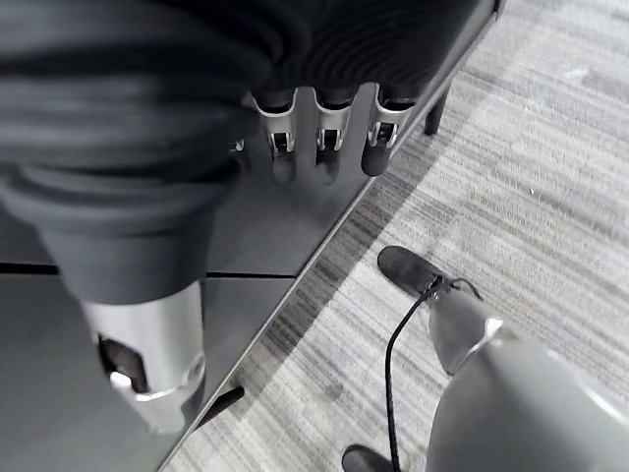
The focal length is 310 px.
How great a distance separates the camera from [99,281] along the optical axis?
61 mm

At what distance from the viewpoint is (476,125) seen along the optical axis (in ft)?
1.968

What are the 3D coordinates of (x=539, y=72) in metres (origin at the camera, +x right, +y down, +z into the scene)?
(0.450, -0.334, 0.582)

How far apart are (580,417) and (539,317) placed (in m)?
0.412

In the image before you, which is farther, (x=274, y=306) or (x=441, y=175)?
(x=441, y=175)

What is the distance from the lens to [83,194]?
0.052 meters

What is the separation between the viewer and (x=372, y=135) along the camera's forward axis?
153 millimetres

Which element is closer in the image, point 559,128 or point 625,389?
point 625,389

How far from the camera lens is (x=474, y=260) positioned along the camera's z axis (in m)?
0.556

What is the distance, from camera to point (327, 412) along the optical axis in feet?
1.991

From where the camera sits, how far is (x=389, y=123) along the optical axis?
140 mm

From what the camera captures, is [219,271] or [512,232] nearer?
[219,271]

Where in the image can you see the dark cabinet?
(284, 230)

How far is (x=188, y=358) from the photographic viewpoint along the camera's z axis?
0.079 m

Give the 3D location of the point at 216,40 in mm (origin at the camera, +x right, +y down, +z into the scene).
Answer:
(-13, -33, 50)

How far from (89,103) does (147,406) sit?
70 mm

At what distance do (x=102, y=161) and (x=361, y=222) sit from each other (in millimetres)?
611

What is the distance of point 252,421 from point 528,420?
1.945 feet
